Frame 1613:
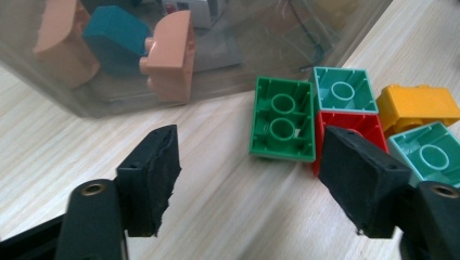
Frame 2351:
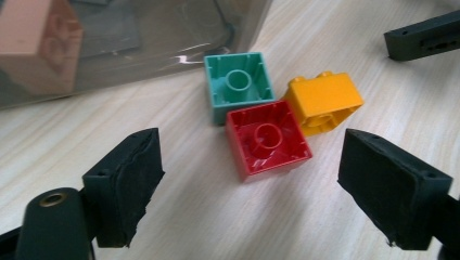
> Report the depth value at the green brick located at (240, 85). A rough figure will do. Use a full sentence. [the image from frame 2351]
The photo places the green brick located at (240, 85) at a depth of 13 cm.
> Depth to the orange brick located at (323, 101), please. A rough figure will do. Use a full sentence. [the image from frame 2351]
The orange brick located at (323, 101) sits 11 cm from the camera.
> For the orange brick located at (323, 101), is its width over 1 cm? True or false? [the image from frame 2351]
true
